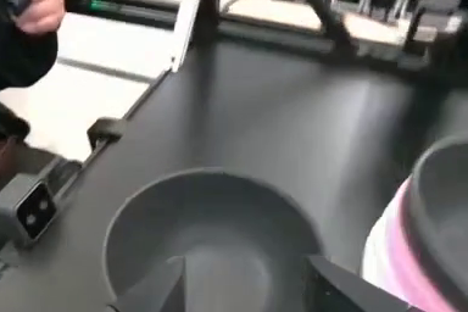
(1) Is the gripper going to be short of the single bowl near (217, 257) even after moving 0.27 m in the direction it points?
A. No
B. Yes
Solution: A
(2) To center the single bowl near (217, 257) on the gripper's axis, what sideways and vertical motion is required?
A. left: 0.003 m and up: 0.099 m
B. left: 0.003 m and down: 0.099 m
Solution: B
